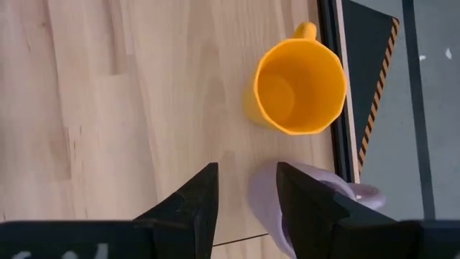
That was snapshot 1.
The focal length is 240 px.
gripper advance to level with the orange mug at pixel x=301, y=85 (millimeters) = 186
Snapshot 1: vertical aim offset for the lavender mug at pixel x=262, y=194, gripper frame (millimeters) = down by 98
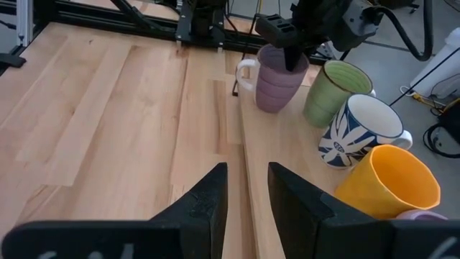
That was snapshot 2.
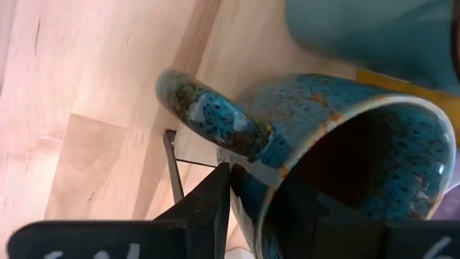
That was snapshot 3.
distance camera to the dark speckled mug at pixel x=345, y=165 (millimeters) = 144
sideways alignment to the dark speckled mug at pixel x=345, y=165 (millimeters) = right by 62
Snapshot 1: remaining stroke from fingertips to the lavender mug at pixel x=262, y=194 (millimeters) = 119
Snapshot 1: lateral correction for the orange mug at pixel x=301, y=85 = right
